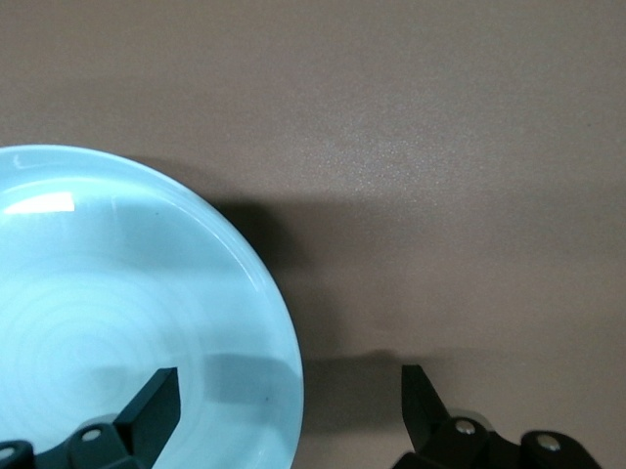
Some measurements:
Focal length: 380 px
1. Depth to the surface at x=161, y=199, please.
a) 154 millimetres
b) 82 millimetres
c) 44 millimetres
a
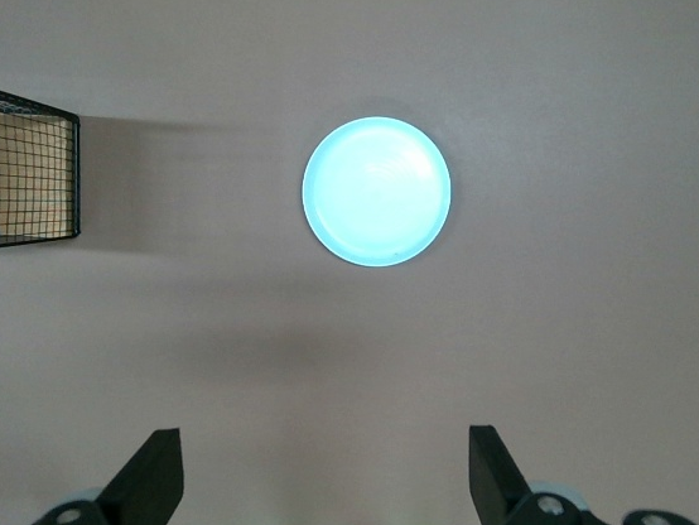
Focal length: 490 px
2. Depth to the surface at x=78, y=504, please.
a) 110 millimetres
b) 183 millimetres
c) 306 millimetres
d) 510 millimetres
a
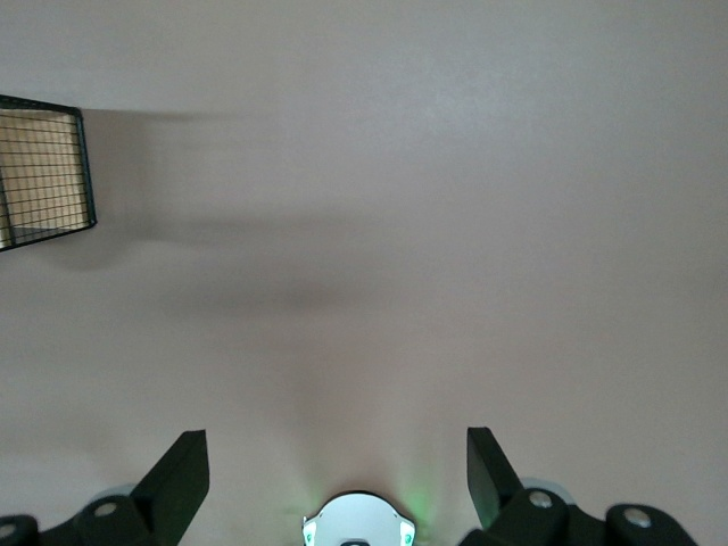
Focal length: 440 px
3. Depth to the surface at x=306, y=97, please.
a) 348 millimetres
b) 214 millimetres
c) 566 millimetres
c
